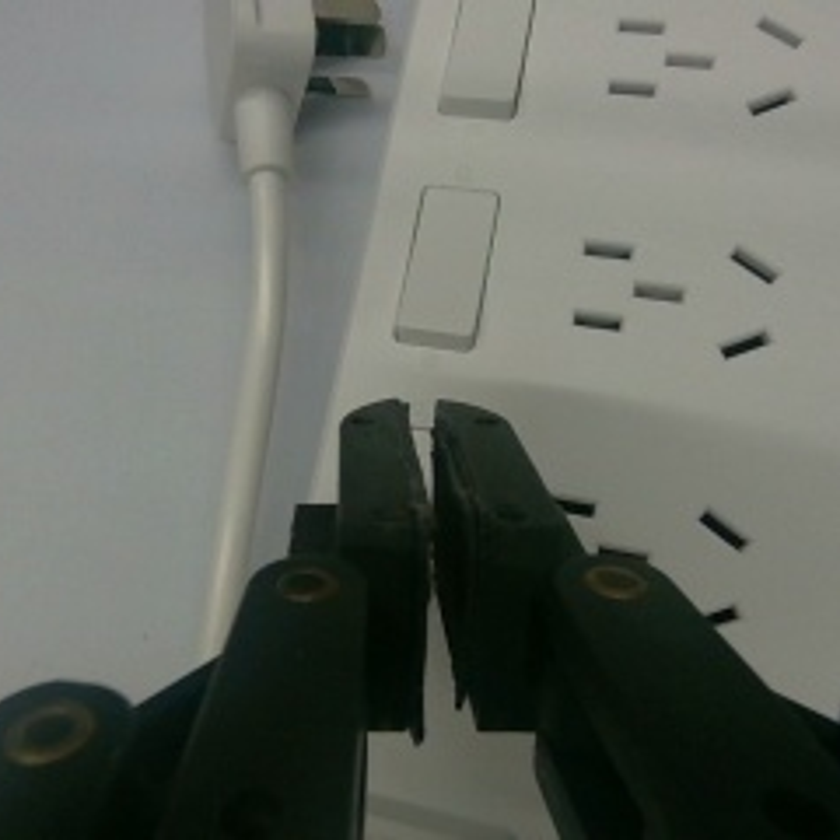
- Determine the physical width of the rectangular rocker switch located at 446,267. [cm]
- Around 1.4 cm, I'd say.
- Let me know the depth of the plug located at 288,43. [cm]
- Roughly 14.3 cm.
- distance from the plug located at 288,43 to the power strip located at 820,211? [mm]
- 98 mm
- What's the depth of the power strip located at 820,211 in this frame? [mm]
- Estimated at 124 mm.
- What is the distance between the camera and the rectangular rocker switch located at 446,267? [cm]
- 13.2 cm.
